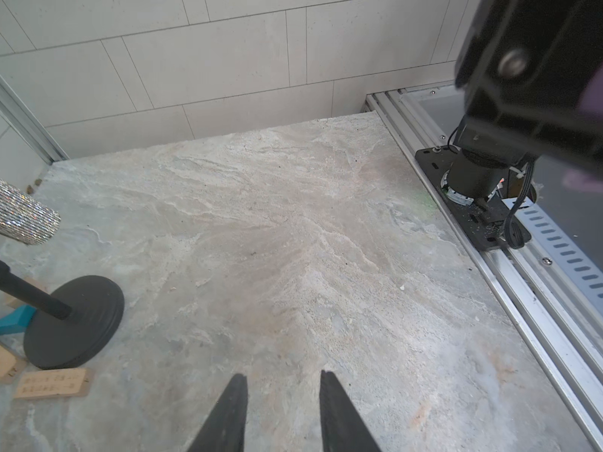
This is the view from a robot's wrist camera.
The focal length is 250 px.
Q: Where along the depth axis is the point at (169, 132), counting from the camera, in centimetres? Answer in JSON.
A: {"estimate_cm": 56.9}
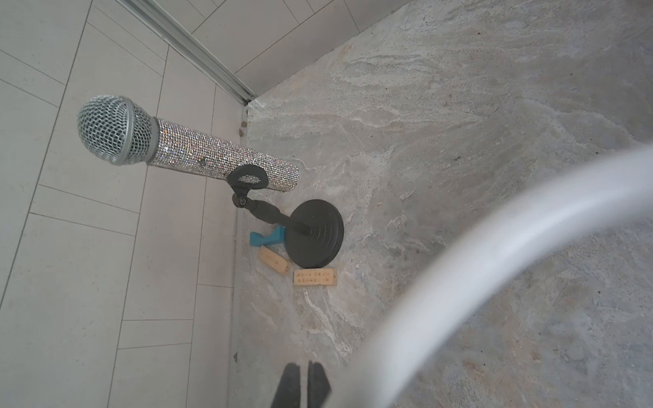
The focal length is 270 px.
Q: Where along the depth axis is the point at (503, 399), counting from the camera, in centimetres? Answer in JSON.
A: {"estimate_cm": 29.7}
